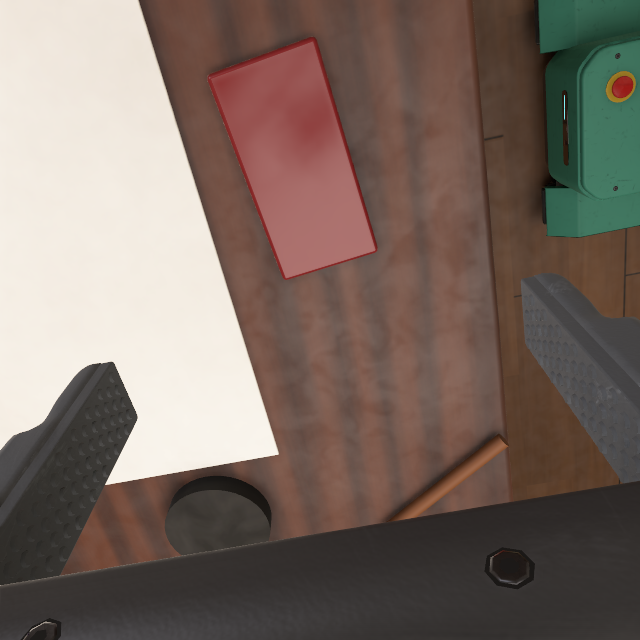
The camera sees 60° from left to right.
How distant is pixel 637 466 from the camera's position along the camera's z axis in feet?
0.305

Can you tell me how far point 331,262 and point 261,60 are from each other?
172mm

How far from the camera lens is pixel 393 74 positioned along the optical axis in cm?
43.4

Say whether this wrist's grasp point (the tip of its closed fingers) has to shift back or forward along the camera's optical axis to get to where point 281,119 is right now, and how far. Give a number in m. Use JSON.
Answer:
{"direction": "forward", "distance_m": 0.288}

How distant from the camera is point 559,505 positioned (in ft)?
0.199

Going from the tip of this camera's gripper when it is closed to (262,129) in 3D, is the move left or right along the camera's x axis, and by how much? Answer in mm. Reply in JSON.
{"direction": "left", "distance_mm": 45}

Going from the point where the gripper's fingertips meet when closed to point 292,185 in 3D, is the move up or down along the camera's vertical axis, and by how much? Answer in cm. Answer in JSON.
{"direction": "up", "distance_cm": 12.1}

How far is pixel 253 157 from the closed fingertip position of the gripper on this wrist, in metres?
0.337

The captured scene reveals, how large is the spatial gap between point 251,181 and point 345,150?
3.22 inches

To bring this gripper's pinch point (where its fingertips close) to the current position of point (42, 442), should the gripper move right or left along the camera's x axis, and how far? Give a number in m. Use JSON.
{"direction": "left", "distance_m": 0.060}

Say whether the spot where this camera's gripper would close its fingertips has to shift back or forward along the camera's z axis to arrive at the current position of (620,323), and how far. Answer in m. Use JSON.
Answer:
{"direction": "back", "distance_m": 0.040}

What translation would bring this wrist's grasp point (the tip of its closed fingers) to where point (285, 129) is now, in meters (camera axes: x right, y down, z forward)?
(-0.027, -0.161, 0.292)

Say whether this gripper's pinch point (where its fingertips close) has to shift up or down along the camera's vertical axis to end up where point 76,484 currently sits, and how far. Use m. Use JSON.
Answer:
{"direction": "down", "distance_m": 0.028}

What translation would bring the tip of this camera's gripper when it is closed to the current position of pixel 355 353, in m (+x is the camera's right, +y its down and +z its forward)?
(0.035, 0.024, 0.389)

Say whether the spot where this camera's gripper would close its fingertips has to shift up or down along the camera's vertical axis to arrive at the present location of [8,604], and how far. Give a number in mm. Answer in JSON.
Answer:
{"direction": "down", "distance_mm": 25}

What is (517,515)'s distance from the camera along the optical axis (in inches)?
2.38

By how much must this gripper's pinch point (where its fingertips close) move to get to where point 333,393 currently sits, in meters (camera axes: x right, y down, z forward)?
(0.014, 0.066, 0.409)

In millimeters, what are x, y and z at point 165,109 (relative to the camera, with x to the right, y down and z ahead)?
(-123, -168, 442)

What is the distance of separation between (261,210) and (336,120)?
9.6cm

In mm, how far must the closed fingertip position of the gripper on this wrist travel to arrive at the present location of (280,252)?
345
